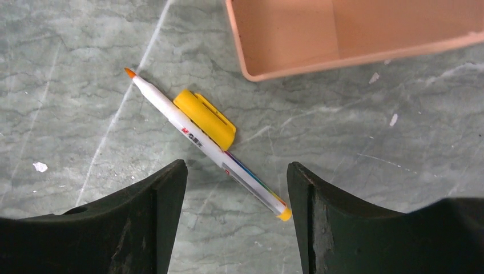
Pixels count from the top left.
How far away does the orange-tipped pen sit from the point where this was shot? Around 13.7 cm.
hand lined up w/ the orange-tipped pen to within 4 cm? Write 1 for yes and 0 for no. 0
